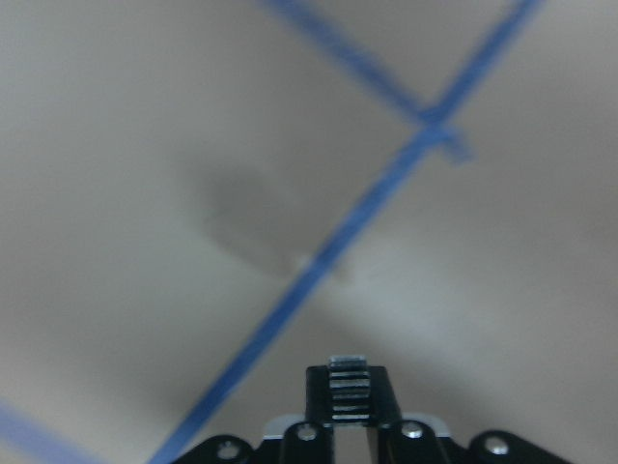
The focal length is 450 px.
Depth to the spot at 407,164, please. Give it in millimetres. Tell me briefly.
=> I'd estimate 187 mm.
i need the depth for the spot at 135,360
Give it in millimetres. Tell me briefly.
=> 194 mm, roughly.
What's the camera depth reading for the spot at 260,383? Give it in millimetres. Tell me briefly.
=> About 200 mm.
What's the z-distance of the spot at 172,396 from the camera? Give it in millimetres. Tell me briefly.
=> 198 mm from the camera.
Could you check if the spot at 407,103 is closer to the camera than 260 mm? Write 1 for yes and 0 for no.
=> 1
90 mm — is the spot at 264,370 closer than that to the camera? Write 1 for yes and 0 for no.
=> 0
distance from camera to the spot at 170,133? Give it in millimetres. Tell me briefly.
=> Roughly 177 mm.
